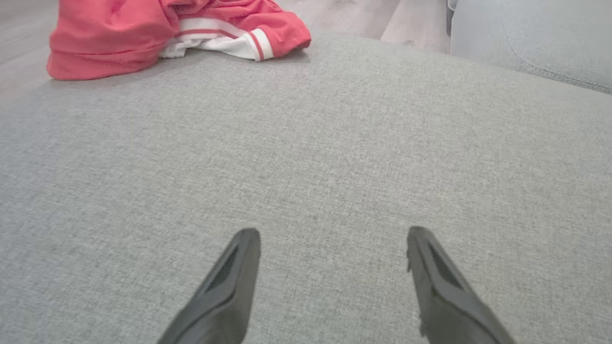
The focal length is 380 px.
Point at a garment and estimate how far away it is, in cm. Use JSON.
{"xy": [142, 16], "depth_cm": 29.5}
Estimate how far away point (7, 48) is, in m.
1.077
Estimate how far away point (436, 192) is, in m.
0.231
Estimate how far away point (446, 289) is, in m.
0.082
